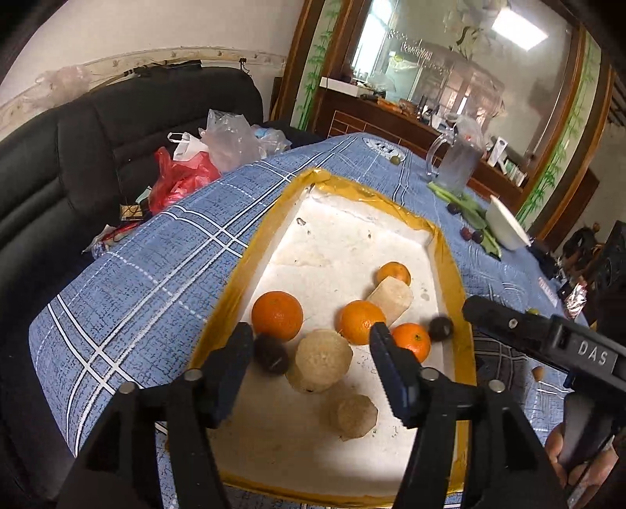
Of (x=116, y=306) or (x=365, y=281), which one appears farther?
(x=365, y=281)

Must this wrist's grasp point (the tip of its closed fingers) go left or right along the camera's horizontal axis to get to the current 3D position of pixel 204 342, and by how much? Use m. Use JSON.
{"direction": "left", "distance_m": 0.057}

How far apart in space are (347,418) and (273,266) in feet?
0.450

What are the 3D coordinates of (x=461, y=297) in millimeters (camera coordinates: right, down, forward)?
(145, 33, 198)

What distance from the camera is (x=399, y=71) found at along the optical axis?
8.509ft

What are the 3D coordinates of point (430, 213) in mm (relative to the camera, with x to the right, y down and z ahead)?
(209, -88, 378)

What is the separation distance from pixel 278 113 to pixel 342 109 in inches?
18.97

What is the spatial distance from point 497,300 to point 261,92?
164.3 cm

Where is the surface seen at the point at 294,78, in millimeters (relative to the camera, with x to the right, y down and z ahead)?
(-103, -1130, 1150)

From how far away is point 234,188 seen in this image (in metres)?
0.268

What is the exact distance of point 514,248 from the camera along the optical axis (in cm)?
39.0

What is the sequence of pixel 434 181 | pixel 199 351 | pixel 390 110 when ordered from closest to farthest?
pixel 199 351 < pixel 434 181 < pixel 390 110

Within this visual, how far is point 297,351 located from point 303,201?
0.618ft

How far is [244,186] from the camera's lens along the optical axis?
0.909ft

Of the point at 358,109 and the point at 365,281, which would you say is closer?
the point at 365,281

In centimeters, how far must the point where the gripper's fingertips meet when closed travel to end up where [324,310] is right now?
6.4

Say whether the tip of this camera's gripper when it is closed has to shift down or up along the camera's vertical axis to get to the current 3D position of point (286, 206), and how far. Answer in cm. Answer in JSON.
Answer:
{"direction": "up", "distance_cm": 8.8}

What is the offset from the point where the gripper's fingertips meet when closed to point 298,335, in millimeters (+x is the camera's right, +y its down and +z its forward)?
(-10, 18, 41)

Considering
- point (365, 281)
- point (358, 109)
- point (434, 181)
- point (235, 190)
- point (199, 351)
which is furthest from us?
point (358, 109)

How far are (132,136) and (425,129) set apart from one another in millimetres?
1225

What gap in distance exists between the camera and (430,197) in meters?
0.444

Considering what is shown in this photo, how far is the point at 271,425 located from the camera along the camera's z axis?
121 millimetres

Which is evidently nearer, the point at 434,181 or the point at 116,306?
the point at 116,306

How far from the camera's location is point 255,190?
0.912 feet

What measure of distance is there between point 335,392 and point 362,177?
346mm

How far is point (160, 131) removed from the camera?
2.146 ft

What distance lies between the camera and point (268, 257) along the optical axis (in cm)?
20.6
